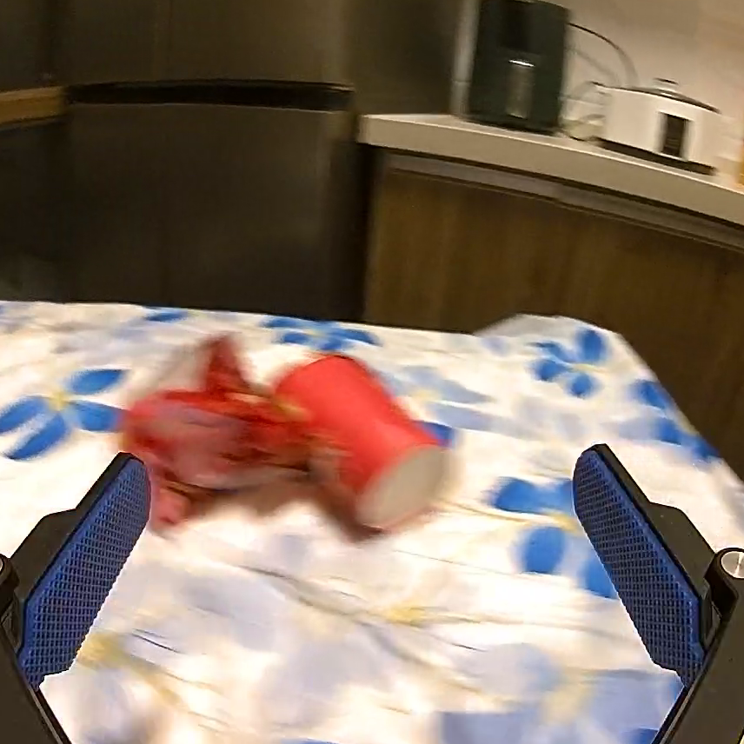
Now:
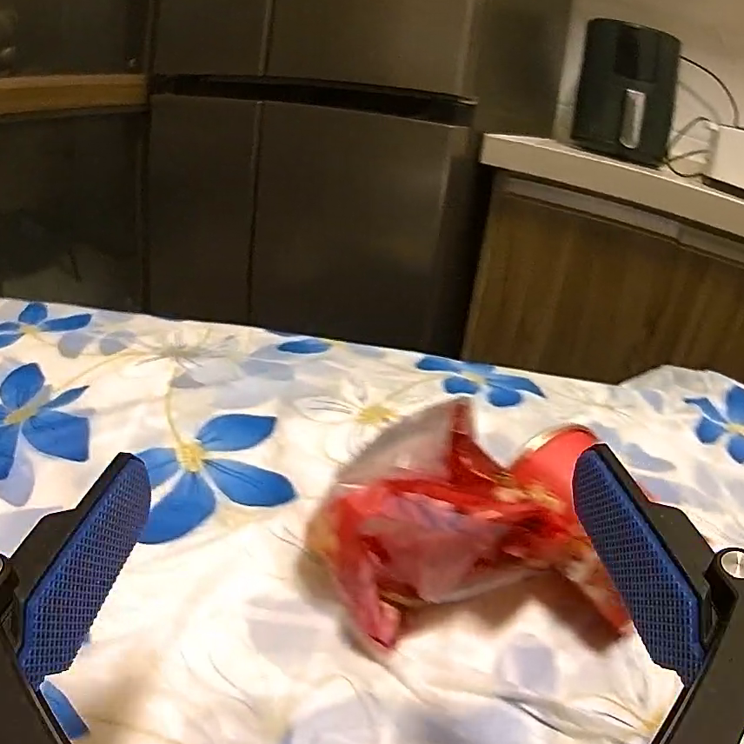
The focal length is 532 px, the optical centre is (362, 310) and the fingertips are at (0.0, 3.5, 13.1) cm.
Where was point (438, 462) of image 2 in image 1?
[199, 377]
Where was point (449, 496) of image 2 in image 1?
[203, 404]
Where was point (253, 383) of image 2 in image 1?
[117, 346]
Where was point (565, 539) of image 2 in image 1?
[291, 433]
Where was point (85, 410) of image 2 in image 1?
out of view
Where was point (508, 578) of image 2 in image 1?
[264, 474]
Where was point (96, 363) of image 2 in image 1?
out of view
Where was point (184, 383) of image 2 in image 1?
[64, 349]
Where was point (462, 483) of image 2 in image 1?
[215, 394]
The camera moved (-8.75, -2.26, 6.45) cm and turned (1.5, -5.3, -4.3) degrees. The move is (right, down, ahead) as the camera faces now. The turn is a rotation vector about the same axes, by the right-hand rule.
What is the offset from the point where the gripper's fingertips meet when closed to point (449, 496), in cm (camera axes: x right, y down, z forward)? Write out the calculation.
Same point in image 1: (203, 404)
Lens distortion: too large to triangulate
Depth ≈ 17.8 cm
Right of the camera ≈ 3.1 cm
Down from the camera ≈ 6.6 cm
From the fingertips = (right, down, depth) - fingertips = (3.1, 6.6, 17.8) - (0.0, 3.5, 13.1) = (3.1, 3.1, 4.7) cm
Would the fingertips close on that exact spot? no
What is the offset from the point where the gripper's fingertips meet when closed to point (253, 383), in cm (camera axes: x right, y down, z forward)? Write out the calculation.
Same point in image 1: (117, 346)
Lens distortion: too large to triangulate
Depth ≈ 34.0 cm
Right of the camera ≈ -7.1 cm
Down from the camera ≈ 4.8 cm
From the fingertips = (right, down, depth) - fingertips = (-7.1, 4.8, 34.0) - (0.0, 3.5, 13.1) = (-7.1, 1.3, 20.9) cm
Would the fingertips close on that exact spot? no
